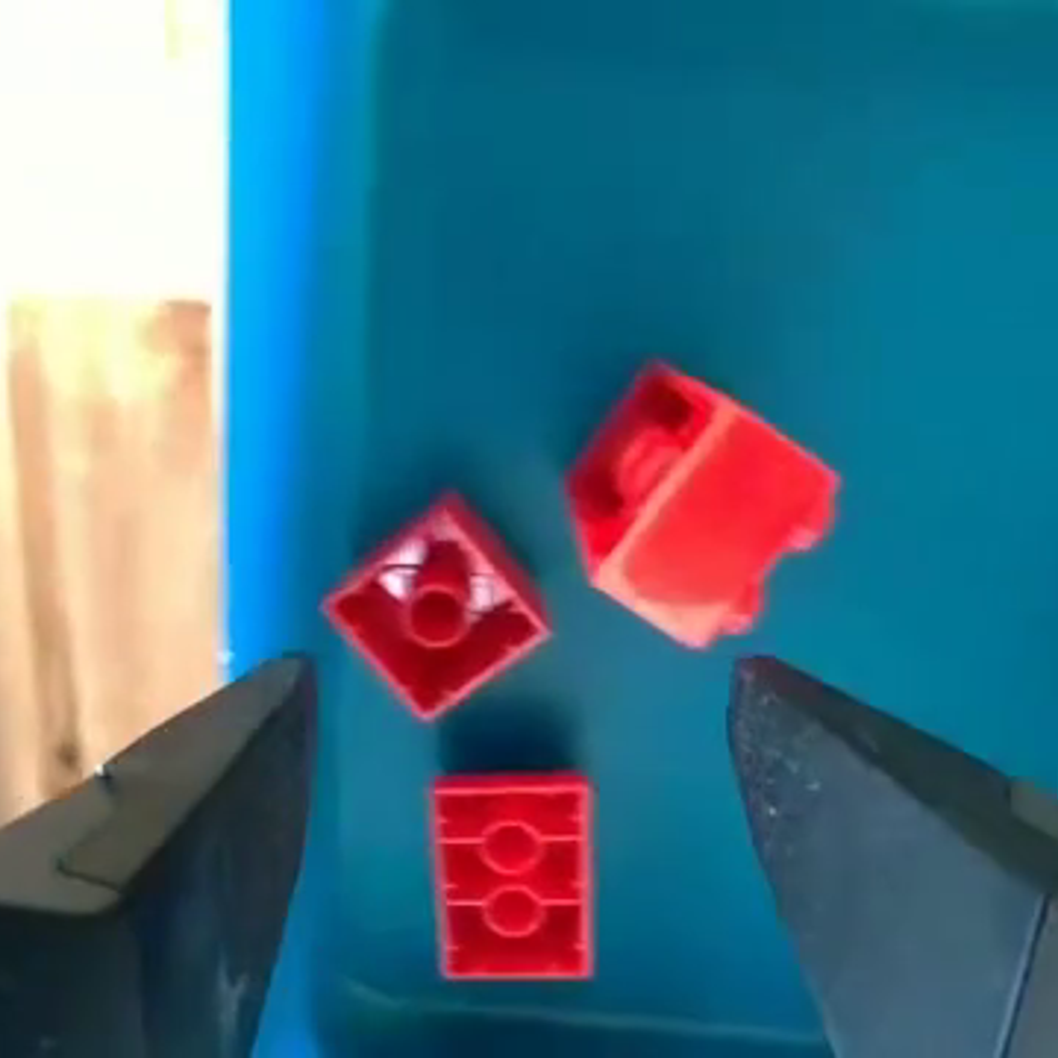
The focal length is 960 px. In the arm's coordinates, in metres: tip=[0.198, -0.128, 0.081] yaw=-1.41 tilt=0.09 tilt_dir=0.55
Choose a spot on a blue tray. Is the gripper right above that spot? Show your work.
Blue tray: pixel (985, 224)
Spot straight below the gripper: (518, 508)
Offset right in the picture ~ 0.089 m
Offset up in the picture ~ 0.057 m
Picture right, in the arm's axes = (cos(yaw), sin(yaw)) = (cos(-1.41), sin(-1.41)) = (0.160, -0.987)
Picture up, in the arm's axes = (-sin(yaw), cos(yaw)) = (0.987, 0.160)
Move = offset right * picture right + offset up * picture up = 0.089 * (0.160, -0.987) + 0.057 * (0.987, 0.160) = (0.070, -0.079) m
Target = tip + move = (0.198, -0.128) + (0.070, -0.079) = (0.268, -0.207) m
Distance to move = sqrt(0.070**2 + (-0.079)**2) = 0.106 m
Lined up (within 0.02 m)? 0.106 >= 0.02, so no
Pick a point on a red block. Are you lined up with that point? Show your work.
Red block: pixel (697, 495)
Spot straight below the gripper: (518, 508)
Offset right in the picture ~ 0.022 m
Offset up in the picture ~ 0.019 m
Picture right, in the arm's axes = (cos(yaw), sin(yaw)) = (cos(-1.41), sin(-1.41)) = (0.160, -0.987)
Picture up, in the arm's axes = (-sin(yaw), cos(yaw)) = (0.987, 0.160)
Move = offset right * picture right + offset up * picture up = 0.022 * (0.160, -0.987) + 0.019 * (0.987, 0.160) = (0.022, -0.019) m
Target = tip + move = (0.198, -0.128) + (0.022, -0.019) = (0.220, -0.147) m
Distance to move = sqrt(0.022**2 + (-0.019)**2) = 0.029 m
Lined up (within 0.02 m)? 0.029 >= 0.02, so no
